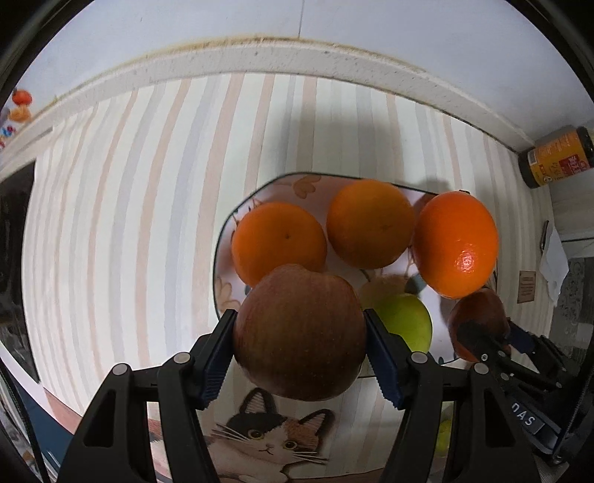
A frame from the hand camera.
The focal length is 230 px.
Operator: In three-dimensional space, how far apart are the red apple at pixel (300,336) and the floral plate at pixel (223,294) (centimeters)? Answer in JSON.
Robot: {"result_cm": 9.4}
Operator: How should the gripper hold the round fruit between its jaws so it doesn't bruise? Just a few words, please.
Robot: Gently, around its widest part.
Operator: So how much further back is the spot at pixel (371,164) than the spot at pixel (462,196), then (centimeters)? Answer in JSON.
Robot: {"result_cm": 6.7}
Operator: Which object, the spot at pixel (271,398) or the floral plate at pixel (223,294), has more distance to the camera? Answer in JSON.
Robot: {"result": "spot at pixel (271,398)"}
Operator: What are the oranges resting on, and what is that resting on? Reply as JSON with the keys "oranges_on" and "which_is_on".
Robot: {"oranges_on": "plate", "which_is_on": "striped surface"}
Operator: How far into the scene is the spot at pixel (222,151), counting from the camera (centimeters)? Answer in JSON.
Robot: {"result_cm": 18.8}
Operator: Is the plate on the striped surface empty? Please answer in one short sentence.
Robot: No, there is fruit on it.
